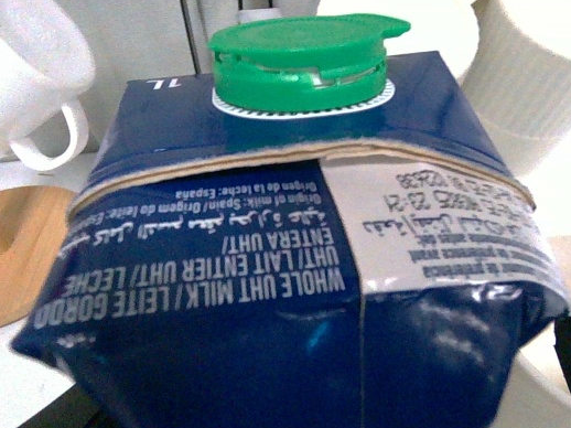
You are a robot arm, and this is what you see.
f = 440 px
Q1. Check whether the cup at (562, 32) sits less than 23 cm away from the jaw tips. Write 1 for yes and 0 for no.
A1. 1

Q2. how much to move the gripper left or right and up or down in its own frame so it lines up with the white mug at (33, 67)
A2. left 13.7 cm; up 2.9 cm

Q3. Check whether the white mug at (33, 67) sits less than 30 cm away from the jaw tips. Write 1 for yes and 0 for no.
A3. 1

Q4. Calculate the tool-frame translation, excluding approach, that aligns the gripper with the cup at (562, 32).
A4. right 9.7 cm; up 4.1 cm

